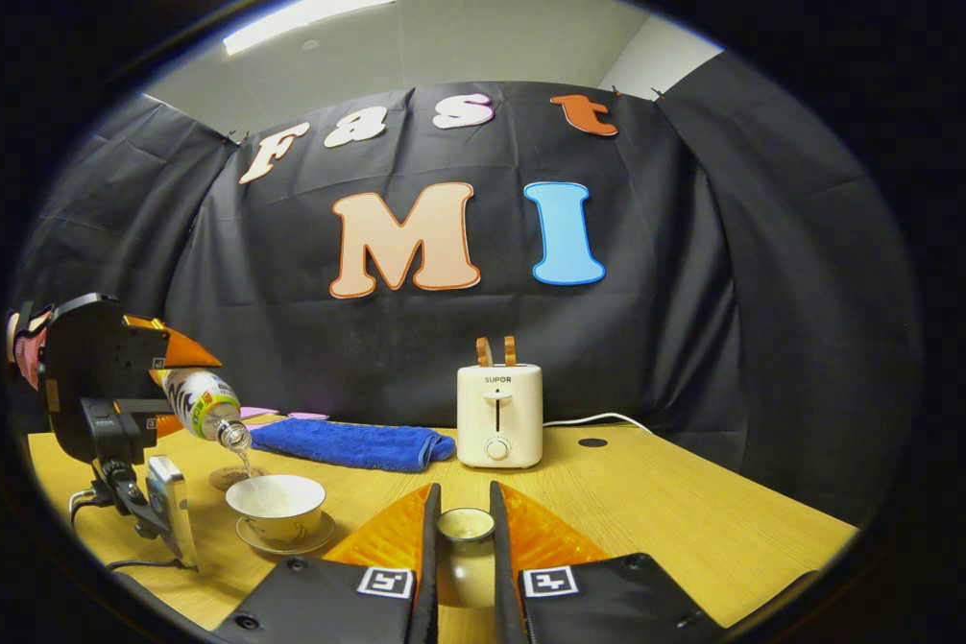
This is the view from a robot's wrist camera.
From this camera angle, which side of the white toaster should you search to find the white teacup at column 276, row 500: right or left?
left
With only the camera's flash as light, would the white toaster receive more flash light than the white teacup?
no
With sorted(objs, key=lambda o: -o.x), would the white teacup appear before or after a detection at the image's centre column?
after
